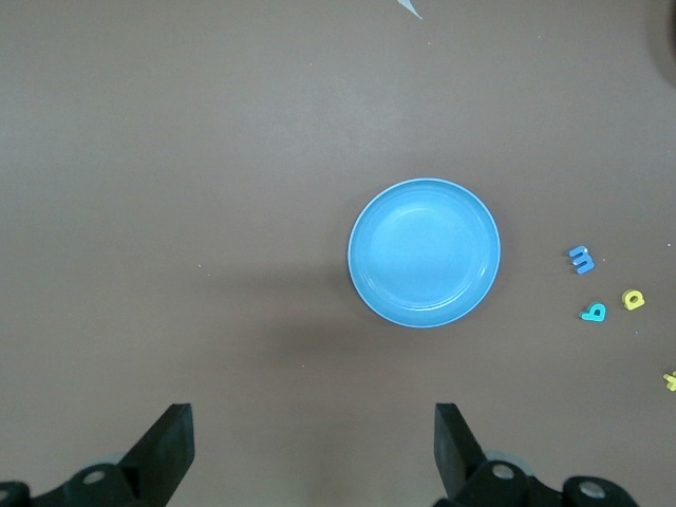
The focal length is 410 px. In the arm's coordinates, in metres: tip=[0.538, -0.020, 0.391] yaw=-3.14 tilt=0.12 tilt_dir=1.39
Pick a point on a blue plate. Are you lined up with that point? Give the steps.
Blue plate: at (424, 252)
Spot straight below the gripper: (340, 244)
Gap right in the image ~ 0.111 m
Gap up in the image ~ -0.012 m
Image right, in the arm's axes = (cos(yaw), sin(yaw)) = (cos(-3.14), sin(-3.14)) = (-1.000, -0.002)
Image up, in the arm's axes = (-sin(yaw), cos(yaw)) = (0.002, -1.000)
Move = gap right * image right + gap up * image up = 0.111 * (-1.000, -0.002) + (-0.012) * (0.002, -1.000) = (-0.111, 0.012) m
Target = tip + move = (0.538, -0.020) + (-0.111, 0.012) = (0.427, -0.008) m
Distance to move = sqrt((-0.111)**2 + 0.012**2) = 0.112 m
Lined up (within 0.02 m)? 0.112 >= 0.02, so no
